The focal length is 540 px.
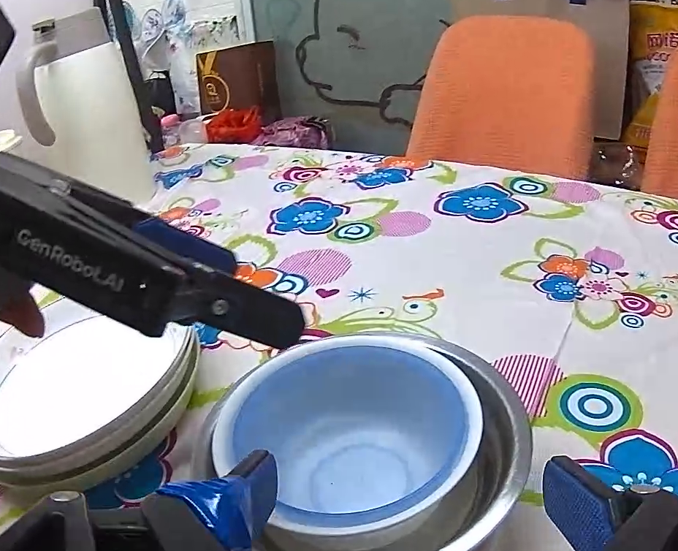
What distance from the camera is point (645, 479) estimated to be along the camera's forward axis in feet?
0.737

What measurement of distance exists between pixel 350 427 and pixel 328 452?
0.059 feet

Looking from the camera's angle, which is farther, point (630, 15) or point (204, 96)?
point (204, 96)

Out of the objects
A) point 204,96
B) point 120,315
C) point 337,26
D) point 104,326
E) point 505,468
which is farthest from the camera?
point 204,96

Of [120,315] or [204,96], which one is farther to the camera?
[204,96]

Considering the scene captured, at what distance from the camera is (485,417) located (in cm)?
23.6

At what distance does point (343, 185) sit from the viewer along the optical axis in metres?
0.598

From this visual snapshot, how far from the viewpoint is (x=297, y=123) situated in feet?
6.042

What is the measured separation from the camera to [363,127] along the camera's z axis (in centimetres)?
186.0

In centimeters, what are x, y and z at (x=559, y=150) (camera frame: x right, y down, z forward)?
(38.3, -23.0, 89.7)

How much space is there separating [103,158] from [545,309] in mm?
514

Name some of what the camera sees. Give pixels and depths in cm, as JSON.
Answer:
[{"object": "blue bowl", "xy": [346, 435], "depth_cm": 27.8}, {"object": "steel bowl", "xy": [504, 435], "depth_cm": 21.9}, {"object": "flowered tablecloth", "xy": [671, 362], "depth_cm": 29.2}]

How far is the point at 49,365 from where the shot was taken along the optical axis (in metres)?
0.361

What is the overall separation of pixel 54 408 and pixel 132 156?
390 mm

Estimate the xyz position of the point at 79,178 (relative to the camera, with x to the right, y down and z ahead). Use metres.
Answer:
(-0.313, -0.120, 0.596)

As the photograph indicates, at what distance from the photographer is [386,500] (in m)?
0.244

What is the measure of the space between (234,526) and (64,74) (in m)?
0.602

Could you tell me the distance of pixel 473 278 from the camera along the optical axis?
0.408 m
